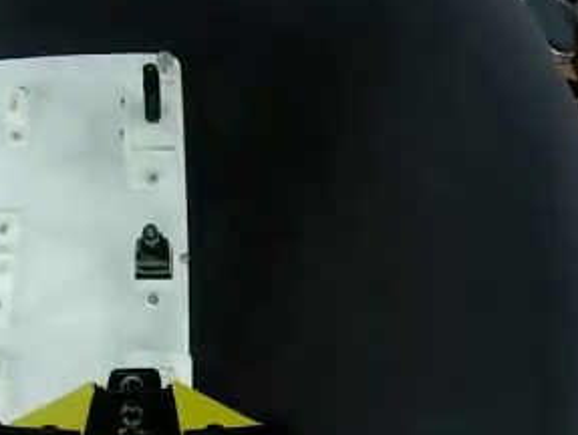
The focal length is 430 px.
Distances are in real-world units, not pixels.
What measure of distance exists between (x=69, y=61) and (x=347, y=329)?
22.4cm

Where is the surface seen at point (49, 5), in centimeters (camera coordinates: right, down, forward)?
(-15.7, -15.6, 24.0)

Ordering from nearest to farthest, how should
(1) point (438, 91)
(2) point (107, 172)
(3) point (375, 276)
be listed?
(2) point (107, 172) → (3) point (375, 276) → (1) point (438, 91)

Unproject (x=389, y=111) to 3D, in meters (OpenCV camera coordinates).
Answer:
(0.073, -0.071, 0.285)

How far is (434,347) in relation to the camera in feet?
0.775

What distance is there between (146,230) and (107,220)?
0.111 ft

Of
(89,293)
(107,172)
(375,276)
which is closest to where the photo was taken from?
(89,293)

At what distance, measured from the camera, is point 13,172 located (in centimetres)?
18.9

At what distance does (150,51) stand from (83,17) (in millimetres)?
58

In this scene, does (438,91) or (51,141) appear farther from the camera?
(438,91)

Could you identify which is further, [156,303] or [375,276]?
[375,276]

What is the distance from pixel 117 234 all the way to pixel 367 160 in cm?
15.6

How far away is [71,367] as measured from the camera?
0.548ft

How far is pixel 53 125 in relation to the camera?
0.205 metres

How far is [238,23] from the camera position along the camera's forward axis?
0.275 m

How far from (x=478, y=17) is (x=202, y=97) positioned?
0.323m

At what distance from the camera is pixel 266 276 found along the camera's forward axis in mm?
217

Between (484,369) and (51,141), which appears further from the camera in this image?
(484,369)

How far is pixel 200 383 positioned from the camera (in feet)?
0.620

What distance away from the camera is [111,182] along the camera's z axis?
0.666 feet

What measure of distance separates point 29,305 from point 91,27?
0.186 metres

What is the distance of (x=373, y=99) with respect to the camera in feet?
0.933

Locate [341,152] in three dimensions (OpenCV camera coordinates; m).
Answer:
(0.033, -0.039, 0.259)
